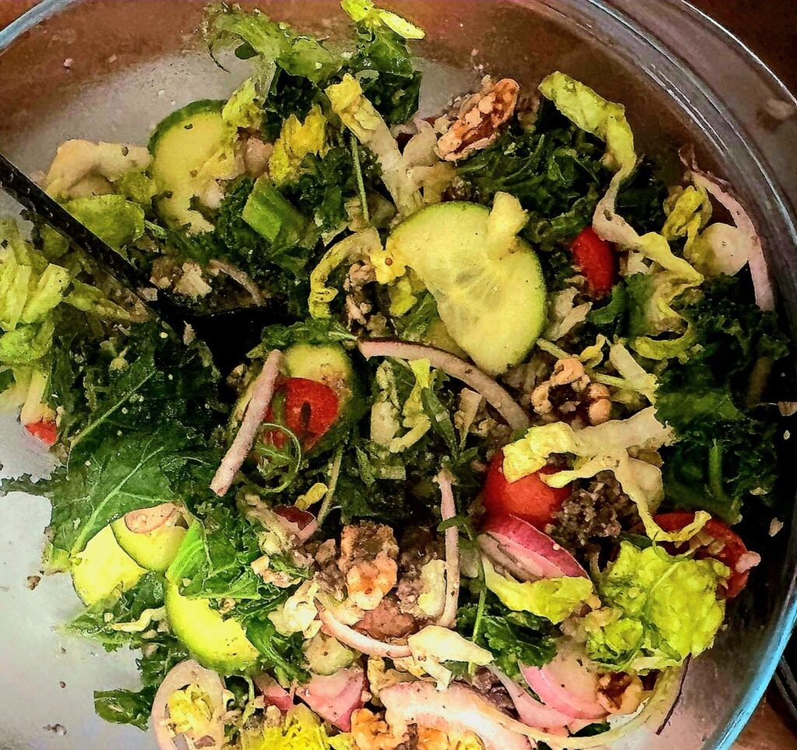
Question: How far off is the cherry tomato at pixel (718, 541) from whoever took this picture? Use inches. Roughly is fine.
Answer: 11 inches.

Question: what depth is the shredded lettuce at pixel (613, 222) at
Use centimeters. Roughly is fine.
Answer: 30 centimeters.

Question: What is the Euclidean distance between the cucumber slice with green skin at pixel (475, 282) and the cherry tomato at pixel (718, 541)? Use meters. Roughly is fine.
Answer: 0.09 meters.

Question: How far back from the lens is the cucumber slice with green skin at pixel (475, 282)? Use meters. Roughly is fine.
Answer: 0.30 meters.

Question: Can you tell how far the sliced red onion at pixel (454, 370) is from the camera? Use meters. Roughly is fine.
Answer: 0.30 meters.

